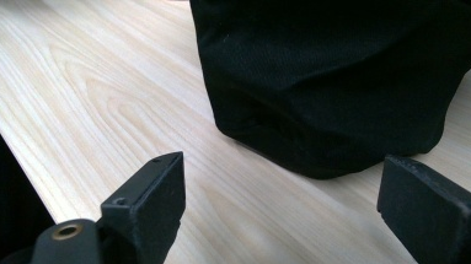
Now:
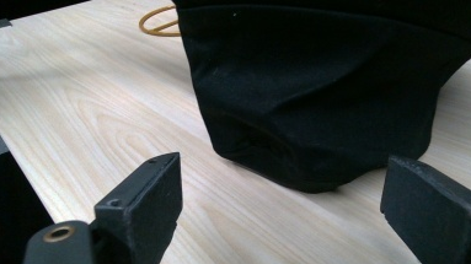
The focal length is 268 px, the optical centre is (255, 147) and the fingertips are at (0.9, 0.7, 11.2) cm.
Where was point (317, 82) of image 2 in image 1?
[343, 60]
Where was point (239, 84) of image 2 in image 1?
[253, 55]
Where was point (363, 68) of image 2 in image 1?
[394, 48]
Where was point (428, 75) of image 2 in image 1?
[457, 63]
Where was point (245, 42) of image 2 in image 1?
[264, 7]
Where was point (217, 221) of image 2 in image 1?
[216, 203]
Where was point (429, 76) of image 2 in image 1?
[458, 65]
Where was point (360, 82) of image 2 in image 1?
[388, 65]
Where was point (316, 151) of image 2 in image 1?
[331, 136]
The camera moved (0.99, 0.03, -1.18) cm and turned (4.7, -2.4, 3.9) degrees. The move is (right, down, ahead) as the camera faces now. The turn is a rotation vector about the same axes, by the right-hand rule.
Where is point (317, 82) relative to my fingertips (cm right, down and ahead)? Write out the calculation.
Same point in image 1: (343, 60)
Lens distortion: small
Without the rotation = (343, 60) rotated by (-4.7, 2.4, -3.9) degrees = (348, 77)
Shift in x = 348 − 317 = 31 px
Pixels from centre = 348 − 255 = 93 px
Depth = (focal length × move right − pixels from centre × move ahead) / shift = (268 × 0.99 − 93 × (-1.18)) / 31 = (265.32 − (-109.74)) / 31 = 375.06 / 31 = 12.1 cm
Right of the camera = (x − centre x) × depth / focal length = (317 − 255) × 12.1 / 268 = 2.8 cm
Down from the camera = (y − centre y) × depth / focal length = (82 − 147) × 12.1 / 268 = -2.9 cm
Offset = (right, down, depth) − fingertips = (2.8, -2.9, 12.1) − (0.9, 0.7, 11.2) = (1.9, -3.6, 0.9) cm
Is that point where the fingertips would close? no
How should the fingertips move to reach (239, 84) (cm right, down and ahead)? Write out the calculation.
Same point in image 1: (253, 55)
Lens distortion: small
Without the rotation = (253, 55) rotated by (-4.7, 2.4, -3.9) degrees = (259, 79)
Shift in x = 259 − 239 = 20 px
Pixels from centre = 259 − 255 = 4 px
Depth = (focal length × move right − pixels from centre × move ahead) / shift = (268 × 0.99 − 4 × (-1.18)) / 20 = (265.32 − (-4.72)) / 20 = 270.04 / 20 = 13.5 cm
Right of the camera = (x − centre x) × depth / focal length = (239 − 255) × 13.5 / 268 = -0.8 cm
Down from the camera = (y − centre y) × depth / focal length = (84 − 147) × 13.5 / 268 = -3.2 cm
Offset = (right, down, depth) − fingertips = (-0.8, -3.2, 13.5) − (0.9, 0.7, 11.2) = (-1.7, -3.9, 2.3) cm
Is that point where the fingertips would close? no
